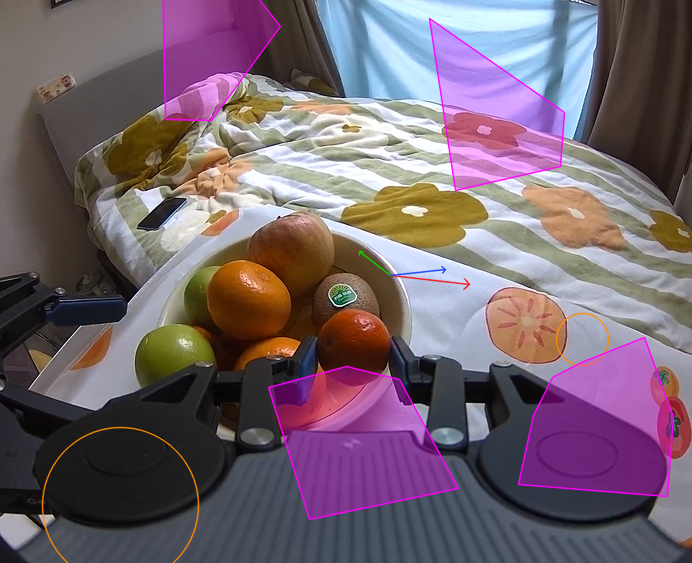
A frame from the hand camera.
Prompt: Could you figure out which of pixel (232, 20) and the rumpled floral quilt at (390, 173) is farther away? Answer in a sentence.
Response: Of pixel (232, 20) and the rumpled floral quilt at (390, 173), the more remote from the camera is pixel (232, 20).

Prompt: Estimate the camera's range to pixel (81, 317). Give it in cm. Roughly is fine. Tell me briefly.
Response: From the lens, pixel (81, 317) is about 13 centimeters away.

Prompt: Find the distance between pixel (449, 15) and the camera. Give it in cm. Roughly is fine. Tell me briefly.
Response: The camera is separated from pixel (449, 15) by 103 centimeters.

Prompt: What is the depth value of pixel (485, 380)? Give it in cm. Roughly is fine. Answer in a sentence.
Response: From where the picture was taken, pixel (485, 380) is about 9 centimeters away.

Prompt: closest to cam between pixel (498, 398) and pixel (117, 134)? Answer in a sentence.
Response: Measured from the camera, the closer of pixel (498, 398) and pixel (117, 134) is pixel (498, 398).

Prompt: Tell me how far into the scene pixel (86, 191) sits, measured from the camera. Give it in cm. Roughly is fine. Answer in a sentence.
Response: In this image, the depth of pixel (86, 191) is roughly 74 centimeters.

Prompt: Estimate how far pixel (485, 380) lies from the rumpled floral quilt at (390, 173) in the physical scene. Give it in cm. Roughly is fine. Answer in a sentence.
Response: distance from the rumpled floral quilt at (390, 173) to pixel (485, 380) is roughly 77 centimeters

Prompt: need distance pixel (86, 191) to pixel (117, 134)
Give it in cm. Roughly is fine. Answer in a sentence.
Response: The segment joining pixel (86, 191) and pixel (117, 134) has a length of 22 centimeters.

